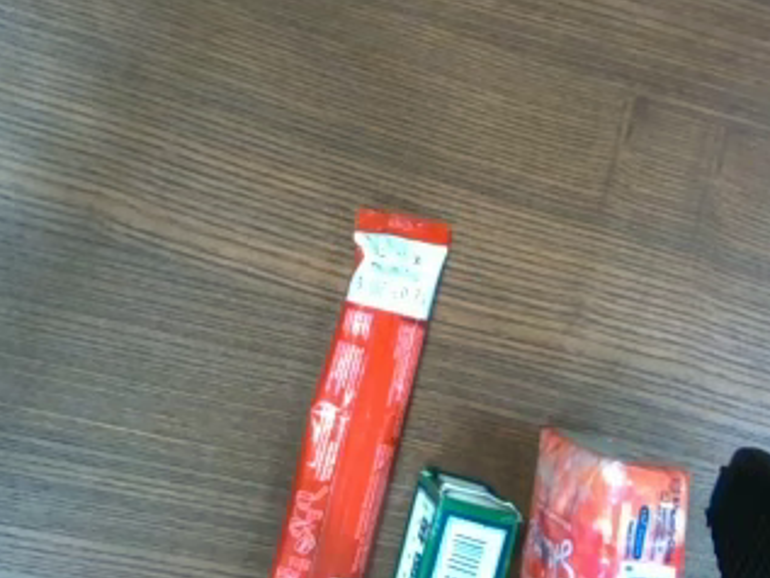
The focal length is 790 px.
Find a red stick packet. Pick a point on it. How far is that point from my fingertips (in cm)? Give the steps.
Where the fingertips would meet: pixel (319, 495), depth ≈ 9.5 cm
Red stick packet: pixel (404, 241), depth ≈ 25.3 cm
Forward = object depth − fingertip depth = 25.3 − 9.5 = 15.8 cm
Right of the fingertips ≈ 2.6 cm
Down from the fingertips ≈ -2.6 cm
Straight-line distance = √(forward² + right² + down²) = √(15.8² + 2.6² + (-2.6)²) = 16.2 cm
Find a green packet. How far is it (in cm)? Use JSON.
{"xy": [462, 525], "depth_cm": 22.4}
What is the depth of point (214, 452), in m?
0.249
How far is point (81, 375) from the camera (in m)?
0.246
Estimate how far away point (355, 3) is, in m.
0.268
